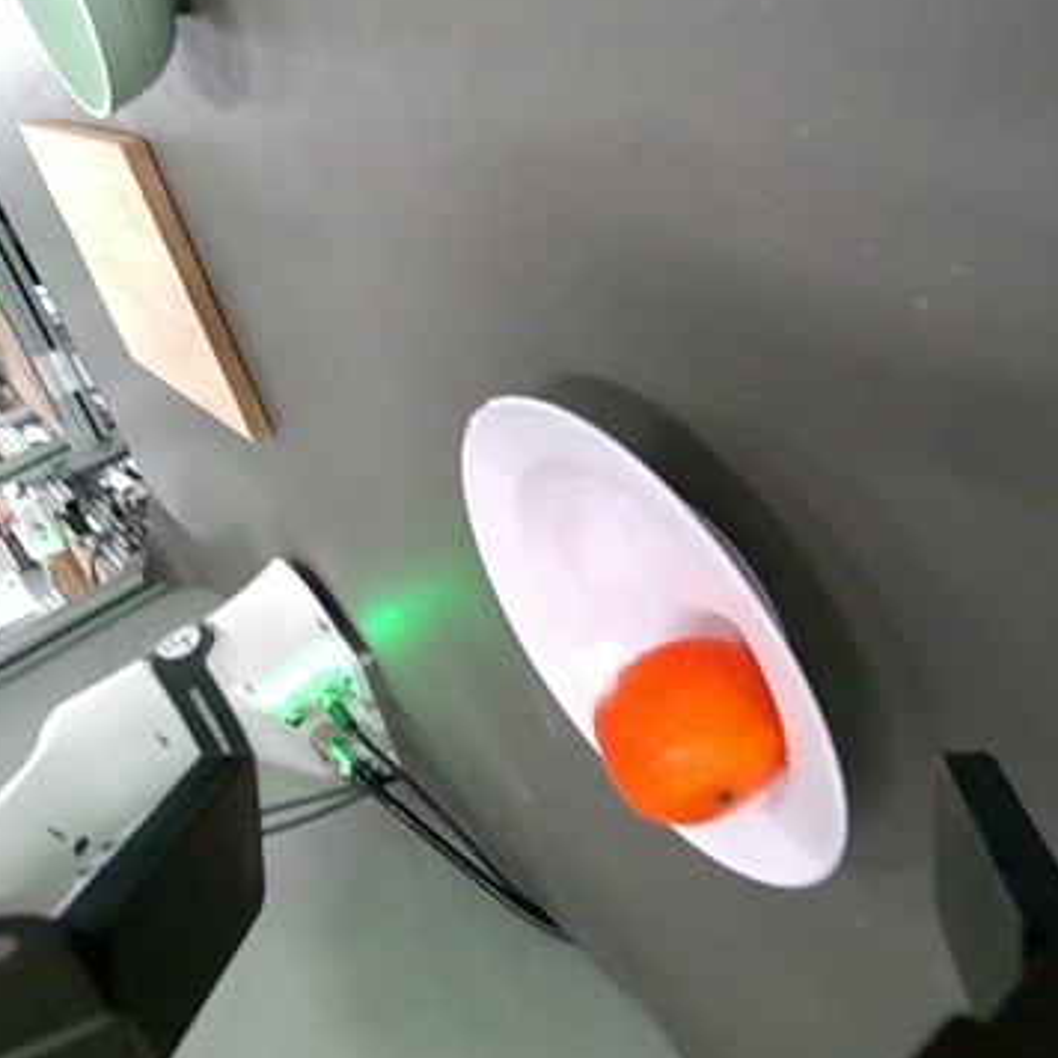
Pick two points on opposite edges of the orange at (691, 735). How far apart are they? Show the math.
Real span ≈ 6.2 cm
Endpoints: (649, 650), (730, 812)
Span in the image = √((730 − 649)² + (812 − 650)²) = 181 px
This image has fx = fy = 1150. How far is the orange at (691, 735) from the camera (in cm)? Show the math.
Distance from the camera = focal length × real span / span in the image = 1150 × 6.2 / 181 = 39.4 cm
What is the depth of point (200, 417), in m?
1.030
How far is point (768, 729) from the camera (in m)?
0.394
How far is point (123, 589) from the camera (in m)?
1.557
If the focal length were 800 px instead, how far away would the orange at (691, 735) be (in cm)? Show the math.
Distance from the camera = focal length × real span / span in the image = 800 × 6.2 / 181 = 27.4 cm
